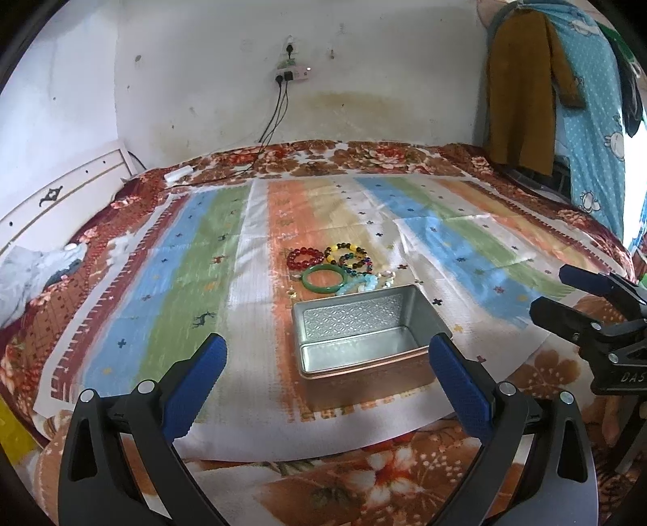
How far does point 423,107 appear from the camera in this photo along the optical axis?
1081mm

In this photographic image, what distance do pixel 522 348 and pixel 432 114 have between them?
1.339 metres

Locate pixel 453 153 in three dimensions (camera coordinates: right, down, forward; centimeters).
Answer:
(67.8, -60.8, 111.4)

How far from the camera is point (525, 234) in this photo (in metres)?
0.553

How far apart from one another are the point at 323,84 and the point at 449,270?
1.070m

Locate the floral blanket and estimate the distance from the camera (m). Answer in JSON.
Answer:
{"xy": [364, 478], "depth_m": 0.144}

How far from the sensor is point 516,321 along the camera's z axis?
10.92 inches

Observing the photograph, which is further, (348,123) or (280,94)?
(348,123)

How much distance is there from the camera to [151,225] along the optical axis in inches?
23.29

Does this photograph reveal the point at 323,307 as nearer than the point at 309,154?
Yes

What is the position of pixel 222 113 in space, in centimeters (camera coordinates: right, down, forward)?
(-51.3, -74.4, 96.2)

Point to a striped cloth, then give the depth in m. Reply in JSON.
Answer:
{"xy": [202, 259], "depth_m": 0.443}

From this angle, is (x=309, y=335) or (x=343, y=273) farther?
(x=343, y=273)

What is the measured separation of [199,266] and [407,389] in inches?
15.87

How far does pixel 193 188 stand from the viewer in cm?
84.5

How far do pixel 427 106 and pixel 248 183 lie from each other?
104.4cm

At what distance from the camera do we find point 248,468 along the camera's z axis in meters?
0.139

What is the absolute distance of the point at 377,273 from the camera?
40.9 cm

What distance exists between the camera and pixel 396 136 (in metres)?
1.171
